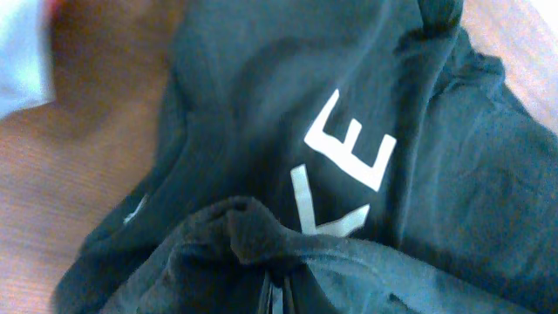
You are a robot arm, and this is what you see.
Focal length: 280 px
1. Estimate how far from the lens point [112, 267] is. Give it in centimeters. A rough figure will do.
About 15 cm
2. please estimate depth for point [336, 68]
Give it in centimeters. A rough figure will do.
About 22 cm
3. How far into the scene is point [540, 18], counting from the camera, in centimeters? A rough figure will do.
About 37 cm
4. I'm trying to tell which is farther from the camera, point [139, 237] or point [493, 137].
Point [493, 137]
